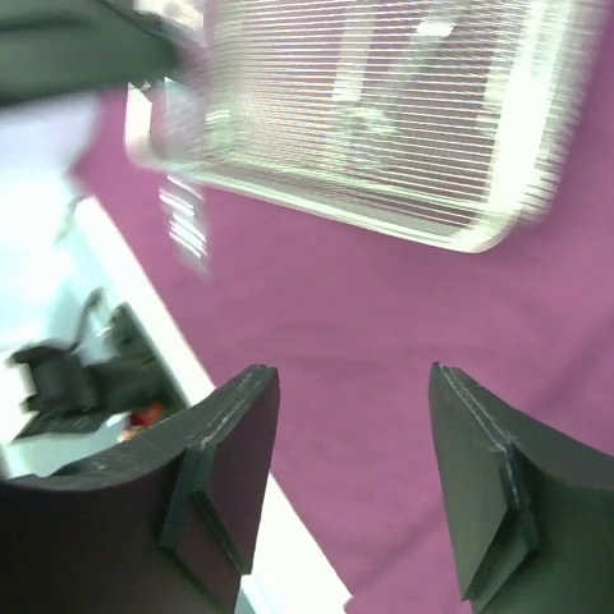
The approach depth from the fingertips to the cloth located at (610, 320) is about 8.7 centimeters.
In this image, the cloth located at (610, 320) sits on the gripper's right.
